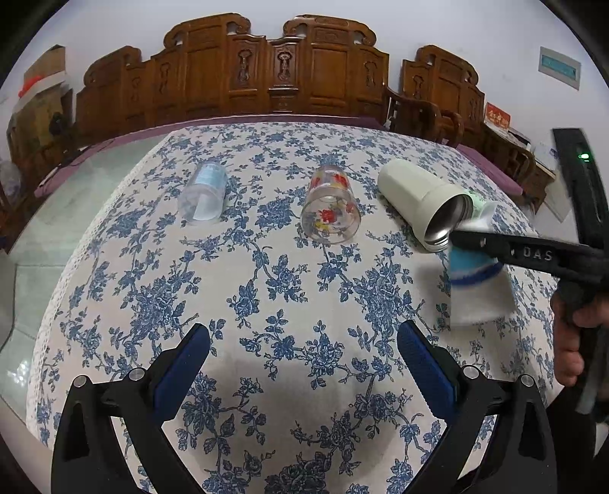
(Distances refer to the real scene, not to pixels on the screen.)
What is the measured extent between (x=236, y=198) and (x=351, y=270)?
0.194 metres

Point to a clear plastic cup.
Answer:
[204,192]

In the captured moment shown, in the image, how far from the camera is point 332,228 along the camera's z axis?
29.2 centimetres

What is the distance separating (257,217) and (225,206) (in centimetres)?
5.4

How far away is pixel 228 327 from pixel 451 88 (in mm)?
1773

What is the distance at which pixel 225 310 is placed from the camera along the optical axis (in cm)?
20.5

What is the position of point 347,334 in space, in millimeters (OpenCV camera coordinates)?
(38, 68, 199)

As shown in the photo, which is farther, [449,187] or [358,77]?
[358,77]

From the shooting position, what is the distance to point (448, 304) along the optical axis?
225mm

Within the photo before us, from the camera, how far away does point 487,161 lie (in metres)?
1.023

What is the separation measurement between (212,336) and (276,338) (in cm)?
5.8

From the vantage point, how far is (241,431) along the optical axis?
0.135 metres

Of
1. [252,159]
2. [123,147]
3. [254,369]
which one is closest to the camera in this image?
[254,369]

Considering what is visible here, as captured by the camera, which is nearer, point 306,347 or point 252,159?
point 306,347

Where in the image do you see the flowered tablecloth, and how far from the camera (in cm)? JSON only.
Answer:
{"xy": [267, 289], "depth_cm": 22.5}

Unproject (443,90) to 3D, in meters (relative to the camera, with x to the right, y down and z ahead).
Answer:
(0.904, -1.092, 1.021)

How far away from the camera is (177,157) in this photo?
1.393 ft

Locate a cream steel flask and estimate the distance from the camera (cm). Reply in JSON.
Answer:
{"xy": [423, 201], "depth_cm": 24.5}

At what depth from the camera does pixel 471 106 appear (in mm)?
1058

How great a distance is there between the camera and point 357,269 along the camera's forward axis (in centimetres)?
25.1
